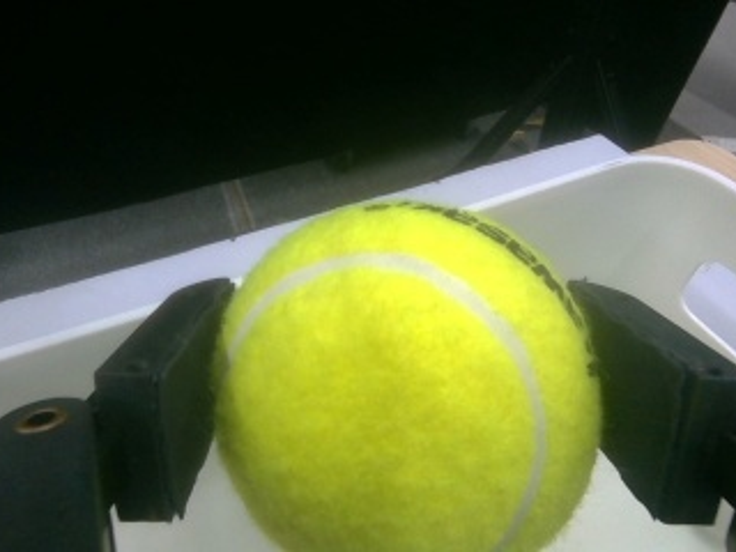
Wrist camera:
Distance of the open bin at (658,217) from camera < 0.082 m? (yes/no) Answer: no
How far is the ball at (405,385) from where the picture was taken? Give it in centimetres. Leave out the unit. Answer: 6.5
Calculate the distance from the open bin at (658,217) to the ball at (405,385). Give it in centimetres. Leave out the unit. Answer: 13.7
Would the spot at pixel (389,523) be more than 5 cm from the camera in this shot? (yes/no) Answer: yes
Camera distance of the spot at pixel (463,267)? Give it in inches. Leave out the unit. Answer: 2.8
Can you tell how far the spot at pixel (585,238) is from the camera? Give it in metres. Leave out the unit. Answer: 0.169
